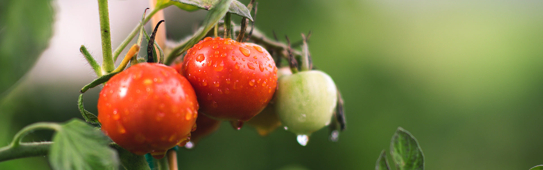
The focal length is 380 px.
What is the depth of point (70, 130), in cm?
14.6
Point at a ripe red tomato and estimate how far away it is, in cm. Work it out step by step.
Position in the image: (148, 108)
Edges: (97, 108), (196, 109)
Apparent span = √((196 - 97)² + (109 - 108)²) = 99 px
Actual span ≈ 4.3 cm
Depth = focal length · actual span / apparent span = 380 · 4.3 / 99 = 16.5 cm
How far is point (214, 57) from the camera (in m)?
0.190
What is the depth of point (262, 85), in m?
0.198
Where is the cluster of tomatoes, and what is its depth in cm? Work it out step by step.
Position in the image: (211, 97)
Edges: (97, 107), (334, 86)
Apparent span = √((334 - 97)² + (107 - 86)²) = 238 px
Actual span ≈ 12.0 cm
Depth = focal length · actual span / apparent span = 380 · 12.0 / 238 = 19.2 cm
